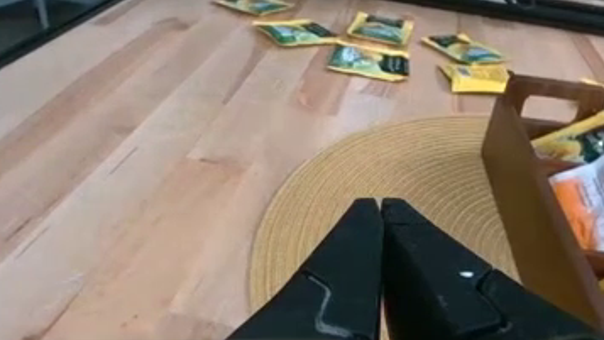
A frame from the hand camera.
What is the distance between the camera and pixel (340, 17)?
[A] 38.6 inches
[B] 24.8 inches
B

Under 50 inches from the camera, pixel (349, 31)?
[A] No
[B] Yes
B

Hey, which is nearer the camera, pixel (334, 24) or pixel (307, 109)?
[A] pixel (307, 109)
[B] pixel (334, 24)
A

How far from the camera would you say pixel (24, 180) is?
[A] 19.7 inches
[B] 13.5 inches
B

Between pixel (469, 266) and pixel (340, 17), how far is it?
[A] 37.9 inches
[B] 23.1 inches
B

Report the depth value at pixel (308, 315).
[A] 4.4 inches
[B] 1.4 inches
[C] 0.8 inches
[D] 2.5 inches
D

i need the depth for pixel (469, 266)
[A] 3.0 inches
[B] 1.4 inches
A

